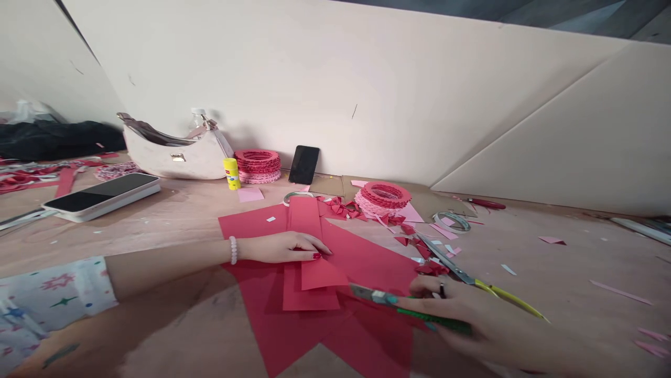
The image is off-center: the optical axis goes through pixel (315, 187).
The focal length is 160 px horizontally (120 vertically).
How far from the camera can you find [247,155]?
1.682 ft

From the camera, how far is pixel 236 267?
0.865 ft

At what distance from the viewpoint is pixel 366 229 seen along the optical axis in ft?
1.252

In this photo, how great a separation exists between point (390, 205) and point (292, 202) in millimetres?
242

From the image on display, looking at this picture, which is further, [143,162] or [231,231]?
[143,162]

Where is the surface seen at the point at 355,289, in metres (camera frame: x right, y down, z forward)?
(0.054, 0.184, 0.223)

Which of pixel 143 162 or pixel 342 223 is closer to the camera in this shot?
pixel 342 223

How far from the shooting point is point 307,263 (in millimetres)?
262

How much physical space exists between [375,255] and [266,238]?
21.3cm

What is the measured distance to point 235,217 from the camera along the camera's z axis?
0.362 meters

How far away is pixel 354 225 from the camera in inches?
15.26

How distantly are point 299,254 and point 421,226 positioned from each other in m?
0.341

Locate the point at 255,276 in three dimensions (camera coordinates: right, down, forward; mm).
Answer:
(-92, 182, 252)

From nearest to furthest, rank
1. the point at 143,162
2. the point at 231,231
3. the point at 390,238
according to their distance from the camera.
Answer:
the point at 231,231
the point at 390,238
the point at 143,162

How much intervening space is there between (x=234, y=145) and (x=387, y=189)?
528 millimetres

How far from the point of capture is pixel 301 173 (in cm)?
52.9

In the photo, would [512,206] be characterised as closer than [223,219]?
No

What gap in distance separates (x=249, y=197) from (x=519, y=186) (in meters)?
0.999

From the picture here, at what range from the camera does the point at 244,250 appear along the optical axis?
0.239 metres

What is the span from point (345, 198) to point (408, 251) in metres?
0.223

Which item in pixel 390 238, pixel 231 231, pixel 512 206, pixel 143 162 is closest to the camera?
pixel 231 231

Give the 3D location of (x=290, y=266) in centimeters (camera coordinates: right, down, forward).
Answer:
(-3.9, 16.9, 26.4)

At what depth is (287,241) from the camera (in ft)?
0.845
